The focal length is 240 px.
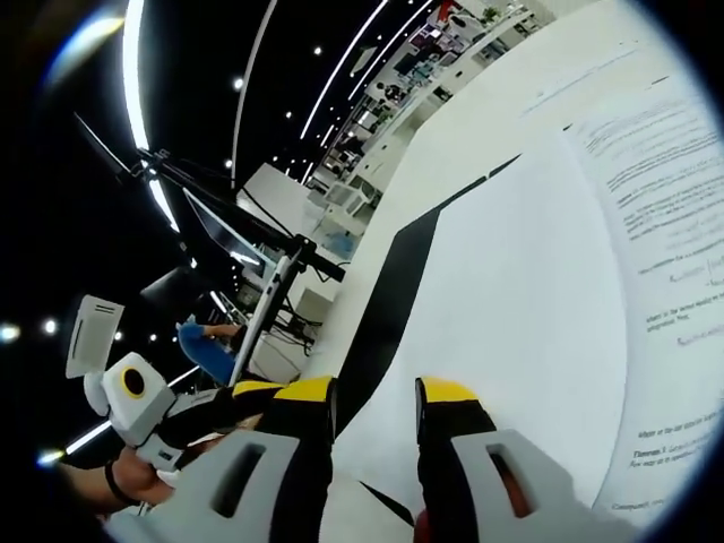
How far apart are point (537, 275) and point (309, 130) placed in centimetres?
573.8

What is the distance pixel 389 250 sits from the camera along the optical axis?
1.226 feet

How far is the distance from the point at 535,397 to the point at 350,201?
128.96 inches

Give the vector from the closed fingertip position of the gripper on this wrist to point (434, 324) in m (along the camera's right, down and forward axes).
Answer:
(0.048, -0.024, 0.061)

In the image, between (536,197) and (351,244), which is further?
(351,244)

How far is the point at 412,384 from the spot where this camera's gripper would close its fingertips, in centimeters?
5.4

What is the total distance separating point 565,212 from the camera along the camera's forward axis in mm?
112

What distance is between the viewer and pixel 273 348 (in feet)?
4.928

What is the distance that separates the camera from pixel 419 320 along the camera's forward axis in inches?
8.23

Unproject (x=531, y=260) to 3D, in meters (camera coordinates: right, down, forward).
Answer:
(0.101, -0.010, 0.127)

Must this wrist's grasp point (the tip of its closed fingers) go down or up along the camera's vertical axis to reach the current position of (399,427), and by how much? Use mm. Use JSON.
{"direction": "down", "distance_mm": 48}

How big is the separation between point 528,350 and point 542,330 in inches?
0.48

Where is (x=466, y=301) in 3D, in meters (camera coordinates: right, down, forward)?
(0.071, 0.018, 0.167)

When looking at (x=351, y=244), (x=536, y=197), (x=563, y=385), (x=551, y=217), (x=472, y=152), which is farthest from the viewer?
(x=351, y=244)

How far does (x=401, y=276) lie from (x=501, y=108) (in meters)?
0.334

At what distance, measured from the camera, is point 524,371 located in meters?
0.096

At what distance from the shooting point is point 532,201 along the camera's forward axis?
14.6 centimetres

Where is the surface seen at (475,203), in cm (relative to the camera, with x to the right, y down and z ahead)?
(10.8, -7.6, 22.1)

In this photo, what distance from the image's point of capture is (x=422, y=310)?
21.3 centimetres

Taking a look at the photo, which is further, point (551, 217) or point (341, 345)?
point (341, 345)

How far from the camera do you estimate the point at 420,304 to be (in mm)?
221

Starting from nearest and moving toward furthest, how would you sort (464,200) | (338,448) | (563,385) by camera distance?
1. (563,385)
2. (338,448)
3. (464,200)

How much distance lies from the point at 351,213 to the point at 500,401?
10.927 ft

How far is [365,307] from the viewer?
1.089ft

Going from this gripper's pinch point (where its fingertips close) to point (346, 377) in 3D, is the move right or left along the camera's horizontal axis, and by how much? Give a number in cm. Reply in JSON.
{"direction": "left", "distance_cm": 3.3}

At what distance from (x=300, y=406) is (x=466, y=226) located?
0.686 ft
